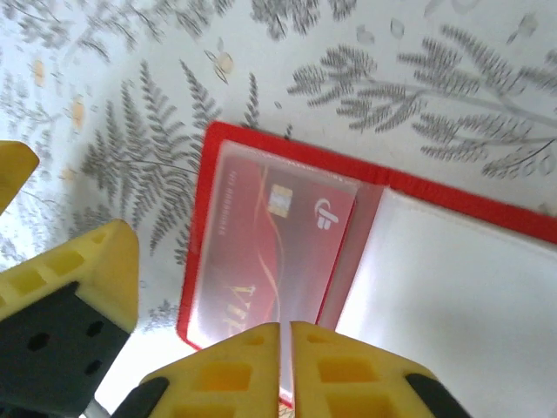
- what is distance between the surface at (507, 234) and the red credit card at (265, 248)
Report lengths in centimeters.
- 7.9 centimeters
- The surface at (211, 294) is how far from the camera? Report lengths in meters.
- 0.149 meters
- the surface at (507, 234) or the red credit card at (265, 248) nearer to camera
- the surface at (507, 234)
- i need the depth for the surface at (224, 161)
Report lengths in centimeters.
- 13.4 centimeters
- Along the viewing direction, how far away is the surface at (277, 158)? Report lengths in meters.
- 0.123 meters
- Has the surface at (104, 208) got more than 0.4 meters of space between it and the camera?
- no
